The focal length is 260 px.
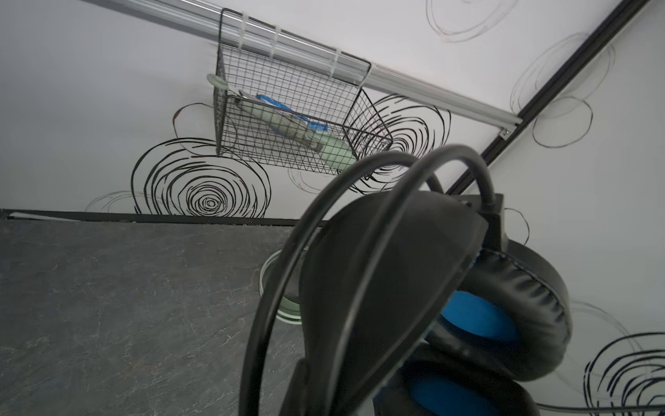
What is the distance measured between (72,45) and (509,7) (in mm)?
755

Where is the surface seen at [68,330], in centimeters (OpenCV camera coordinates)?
(-43.5, 18.8, 39.5)

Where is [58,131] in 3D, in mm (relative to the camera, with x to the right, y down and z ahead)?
(-491, -127, 445)

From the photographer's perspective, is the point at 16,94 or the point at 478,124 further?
the point at 478,124

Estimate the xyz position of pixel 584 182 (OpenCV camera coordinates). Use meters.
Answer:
(0.593, -0.056, 0.654)

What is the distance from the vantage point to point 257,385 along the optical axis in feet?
0.283

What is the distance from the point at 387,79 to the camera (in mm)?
538

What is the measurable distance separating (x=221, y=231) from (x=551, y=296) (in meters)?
0.627

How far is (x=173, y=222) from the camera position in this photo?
62.3 centimetres

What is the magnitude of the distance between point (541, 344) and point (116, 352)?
1.846ft

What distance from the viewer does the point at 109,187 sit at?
0.541 metres

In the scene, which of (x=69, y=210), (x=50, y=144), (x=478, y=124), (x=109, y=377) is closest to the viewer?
(x=109, y=377)

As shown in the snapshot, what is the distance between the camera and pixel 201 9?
364 millimetres

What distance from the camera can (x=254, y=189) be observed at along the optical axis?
0.676 metres

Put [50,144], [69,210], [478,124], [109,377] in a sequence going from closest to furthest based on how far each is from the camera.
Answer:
1. [109,377]
2. [50,144]
3. [69,210]
4. [478,124]

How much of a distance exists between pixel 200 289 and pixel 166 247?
0.403ft

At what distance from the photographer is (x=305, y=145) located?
391mm

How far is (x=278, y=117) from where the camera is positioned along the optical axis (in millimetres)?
340

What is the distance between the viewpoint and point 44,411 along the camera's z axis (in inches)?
12.98

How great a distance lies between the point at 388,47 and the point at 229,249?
527mm

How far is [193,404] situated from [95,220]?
426 mm

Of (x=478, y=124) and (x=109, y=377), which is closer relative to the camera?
(x=109, y=377)

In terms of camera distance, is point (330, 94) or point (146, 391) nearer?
point (146, 391)
